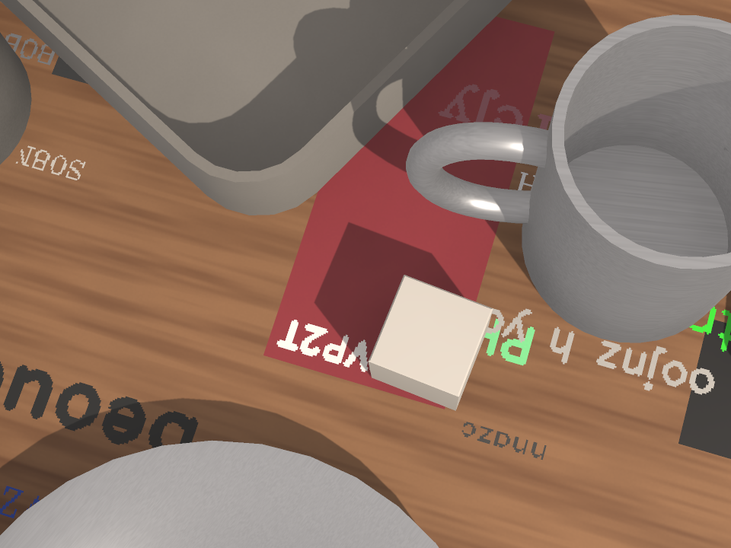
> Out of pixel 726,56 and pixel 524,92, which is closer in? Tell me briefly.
Pixel 726,56.
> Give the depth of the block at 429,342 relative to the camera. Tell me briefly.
0.339 m or so.
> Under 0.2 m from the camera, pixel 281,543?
No.
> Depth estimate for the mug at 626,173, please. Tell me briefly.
It's 0.374 m away.
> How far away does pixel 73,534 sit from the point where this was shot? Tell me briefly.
Depth: 0.342 m.
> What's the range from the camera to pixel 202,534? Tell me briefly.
Estimated at 0.346 m.
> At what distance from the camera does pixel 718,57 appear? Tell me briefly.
0.309 m.
